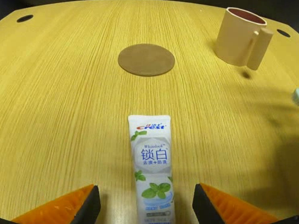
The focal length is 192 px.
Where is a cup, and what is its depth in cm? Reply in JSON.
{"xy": [243, 37], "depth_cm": 25.6}
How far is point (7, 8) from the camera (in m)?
0.444
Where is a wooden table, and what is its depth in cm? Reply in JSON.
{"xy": [18, 121], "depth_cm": 20.2}
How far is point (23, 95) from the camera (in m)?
0.229
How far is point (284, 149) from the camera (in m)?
0.201
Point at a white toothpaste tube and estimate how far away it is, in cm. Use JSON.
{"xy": [152, 181], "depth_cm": 15.4}
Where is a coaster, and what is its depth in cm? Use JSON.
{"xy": [146, 60], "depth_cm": 28.8}
